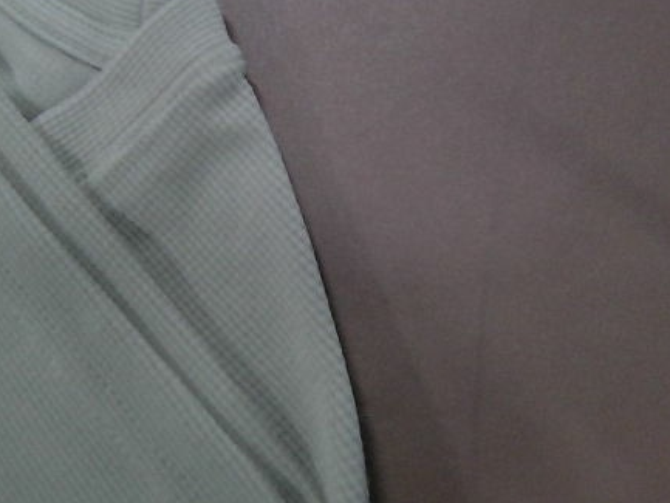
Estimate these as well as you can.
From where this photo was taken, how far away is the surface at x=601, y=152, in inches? 6.5in
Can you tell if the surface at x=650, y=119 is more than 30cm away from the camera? no
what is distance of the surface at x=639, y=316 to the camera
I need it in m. 0.159m
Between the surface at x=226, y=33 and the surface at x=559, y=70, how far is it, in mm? 82mm
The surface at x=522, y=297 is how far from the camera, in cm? 16.3cm
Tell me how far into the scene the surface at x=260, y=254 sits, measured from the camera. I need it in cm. 17.3cm
